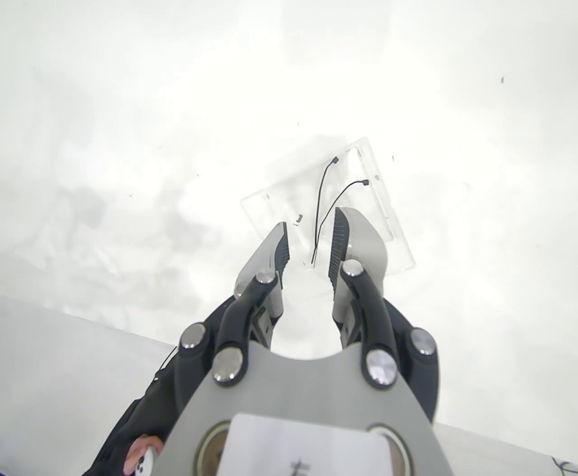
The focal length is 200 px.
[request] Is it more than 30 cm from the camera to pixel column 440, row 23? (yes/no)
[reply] no
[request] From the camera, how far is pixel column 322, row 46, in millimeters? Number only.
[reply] 139
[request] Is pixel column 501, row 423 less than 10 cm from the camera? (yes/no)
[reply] no
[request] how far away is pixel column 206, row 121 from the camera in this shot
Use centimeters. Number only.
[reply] 16.6
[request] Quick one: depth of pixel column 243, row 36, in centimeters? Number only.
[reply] 14.4
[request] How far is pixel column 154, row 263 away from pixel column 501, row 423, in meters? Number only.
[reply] 0.428
